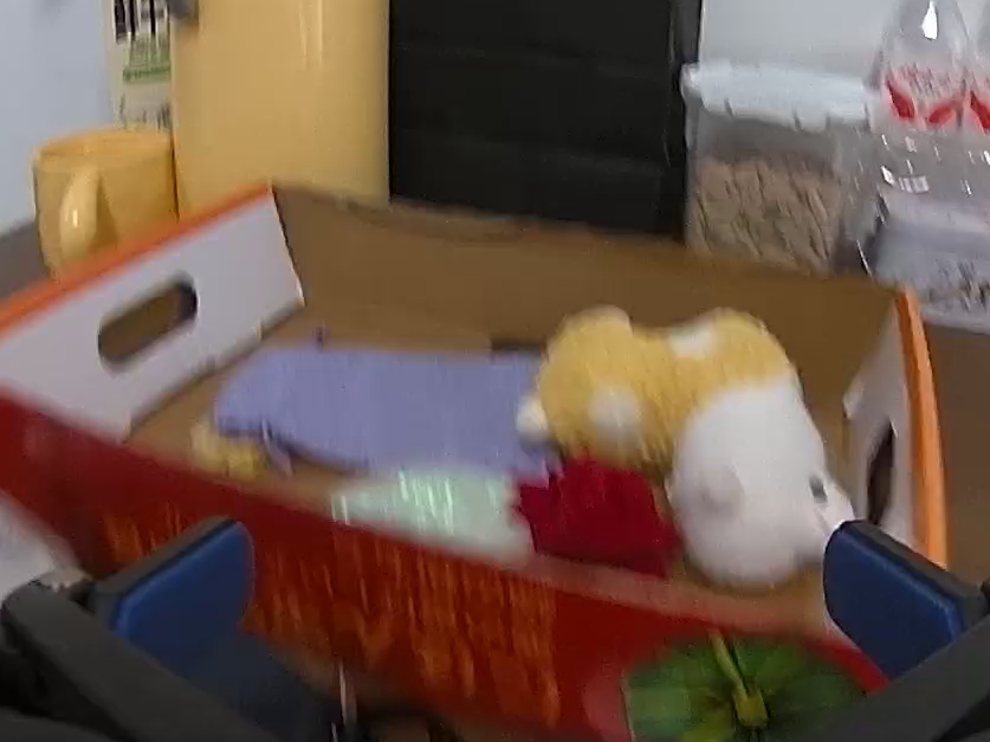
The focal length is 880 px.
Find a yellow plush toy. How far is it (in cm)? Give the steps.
Pixel: (614, 391)
Edge pixels: (654, 475), (657, 330)
Apparent size = √((657 - 654)² + (475 - 330)²) = 145 px
True size ≈ 5.6 cm
Distance from the camera = focal length × true size / apparent size = 880 × 5.6 / 145 = 34.0 cm
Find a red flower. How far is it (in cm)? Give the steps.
Pixel: (595, 513)
Edge pixels: (517, 496), (673, 527)
Apparent size = √((673 - 517)² + (527 - 496)²) = 159 px
True size ≈ 5.2 cm
Distance from the camera = focal length × true size / apparent size = 880 × 5.2 / 159 = 28.8 cm
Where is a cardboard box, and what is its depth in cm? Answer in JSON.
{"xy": [89, 438], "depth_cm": 23.4}
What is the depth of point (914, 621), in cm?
10.0
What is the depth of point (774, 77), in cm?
54.9
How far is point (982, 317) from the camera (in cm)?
50.6
